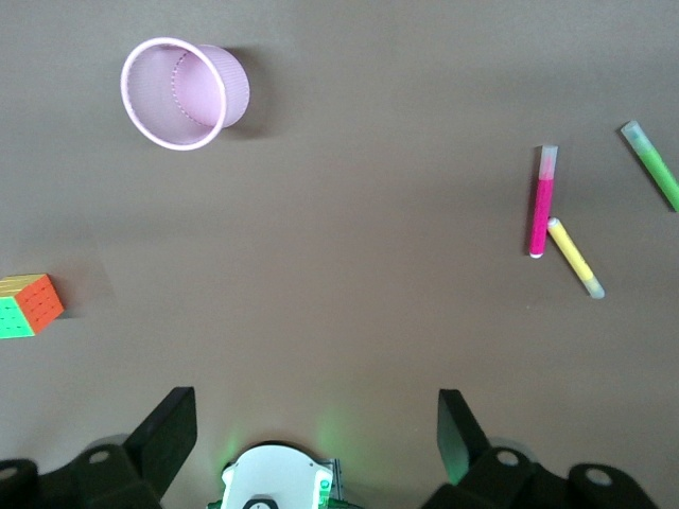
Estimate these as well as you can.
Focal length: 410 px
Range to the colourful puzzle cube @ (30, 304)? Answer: 51.1 centimeters
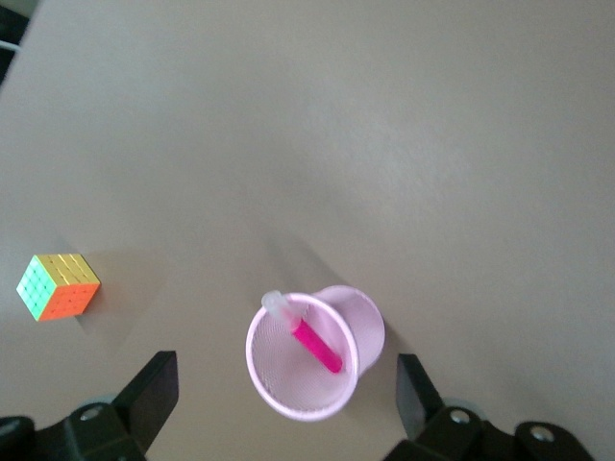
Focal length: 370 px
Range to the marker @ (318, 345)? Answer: 30.7 centimeters
